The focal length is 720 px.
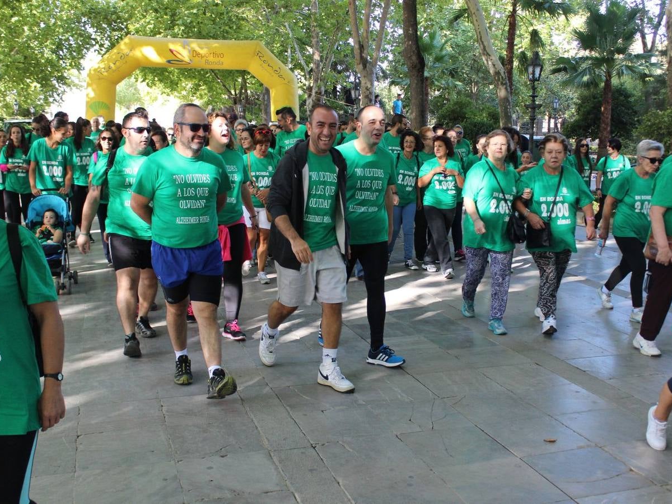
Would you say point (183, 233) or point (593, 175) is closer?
point (183, 233)

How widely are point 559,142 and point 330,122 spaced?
266cm

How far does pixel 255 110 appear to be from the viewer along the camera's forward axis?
141ft

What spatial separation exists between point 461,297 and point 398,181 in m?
2.12

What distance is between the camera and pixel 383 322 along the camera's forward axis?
571 centimetres

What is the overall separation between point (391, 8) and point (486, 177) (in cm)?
2519

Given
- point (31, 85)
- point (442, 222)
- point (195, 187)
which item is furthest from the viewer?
point (31, 85)

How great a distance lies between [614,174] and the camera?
38.4 feet

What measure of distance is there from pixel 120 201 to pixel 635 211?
15.5 ft

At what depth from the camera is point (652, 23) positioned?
4134cm

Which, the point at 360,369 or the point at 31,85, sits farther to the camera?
the point at 31,85

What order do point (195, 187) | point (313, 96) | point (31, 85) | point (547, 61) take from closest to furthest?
1. point (195, 187)
2. point (313, 96)
3. point (31, 85)
4. point (547, 61)

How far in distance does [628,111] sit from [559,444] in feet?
93.0

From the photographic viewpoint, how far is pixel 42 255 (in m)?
2.59

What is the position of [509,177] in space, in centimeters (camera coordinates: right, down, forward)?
(165, -71, 683)

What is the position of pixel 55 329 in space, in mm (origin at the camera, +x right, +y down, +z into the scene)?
(-1019, 282, 2636)

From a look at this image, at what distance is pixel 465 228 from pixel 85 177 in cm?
612

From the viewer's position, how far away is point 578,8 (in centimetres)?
4159

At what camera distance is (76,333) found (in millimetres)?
6824

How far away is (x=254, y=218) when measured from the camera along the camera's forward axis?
705 cm

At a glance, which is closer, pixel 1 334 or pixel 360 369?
pixel 1 334

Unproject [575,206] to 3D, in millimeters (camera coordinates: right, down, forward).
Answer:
(2270, -432, 6785)

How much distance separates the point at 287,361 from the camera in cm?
595
